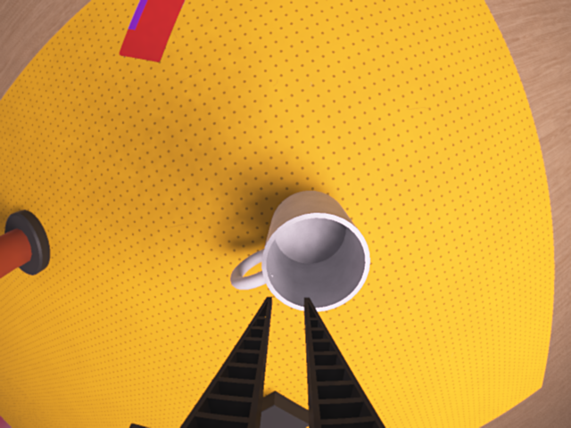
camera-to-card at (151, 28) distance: 22 centimeters
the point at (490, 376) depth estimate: 33 centimeters
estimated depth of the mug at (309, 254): 28 centimeters
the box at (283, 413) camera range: 31 centimeters
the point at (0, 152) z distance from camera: 26 centimeters
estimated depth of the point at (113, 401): 36 centimeters
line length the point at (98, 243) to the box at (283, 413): 31 centimeters
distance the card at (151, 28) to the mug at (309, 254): 28 centimeters
